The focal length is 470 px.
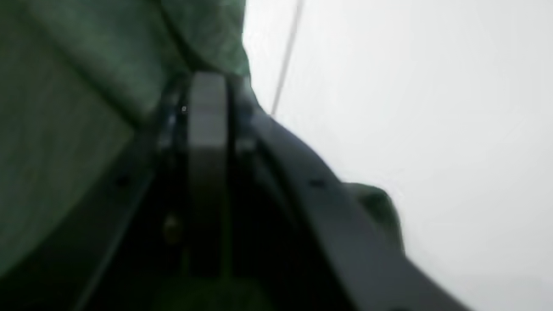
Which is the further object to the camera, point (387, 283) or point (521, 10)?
point (521, 10)

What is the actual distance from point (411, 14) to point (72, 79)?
129 millimetres

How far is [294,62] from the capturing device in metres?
0.18

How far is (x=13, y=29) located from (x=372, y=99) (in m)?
0.13

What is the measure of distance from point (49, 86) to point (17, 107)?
13 mm

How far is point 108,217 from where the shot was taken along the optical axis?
0.07 m

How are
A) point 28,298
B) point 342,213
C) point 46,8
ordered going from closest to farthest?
point 28,298
point 342,213
point 46,8

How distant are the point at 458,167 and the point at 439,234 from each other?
0.090ft

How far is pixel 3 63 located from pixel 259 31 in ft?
0.30

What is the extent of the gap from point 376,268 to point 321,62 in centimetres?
12.6

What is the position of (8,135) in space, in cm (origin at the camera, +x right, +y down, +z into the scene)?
(-9.3, -0.7, 15.0)

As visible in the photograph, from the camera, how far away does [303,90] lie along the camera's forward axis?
0.18m

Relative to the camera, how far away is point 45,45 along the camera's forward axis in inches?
5.91

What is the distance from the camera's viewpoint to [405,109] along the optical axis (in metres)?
0.19

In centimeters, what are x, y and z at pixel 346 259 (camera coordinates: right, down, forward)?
(0.9, 1.5, 6.7)

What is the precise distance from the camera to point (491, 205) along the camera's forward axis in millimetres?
197

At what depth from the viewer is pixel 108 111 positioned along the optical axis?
0.15 metres

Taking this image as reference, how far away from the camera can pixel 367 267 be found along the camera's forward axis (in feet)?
0.22

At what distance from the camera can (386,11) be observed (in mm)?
184

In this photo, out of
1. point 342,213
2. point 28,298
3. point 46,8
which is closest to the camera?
point 28,298

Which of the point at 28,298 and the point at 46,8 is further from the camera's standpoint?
the point at 46,8

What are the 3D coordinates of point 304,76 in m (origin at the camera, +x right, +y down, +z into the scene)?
(0.010, -0.030, 0.181)

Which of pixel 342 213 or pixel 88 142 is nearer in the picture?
pixel 342 213
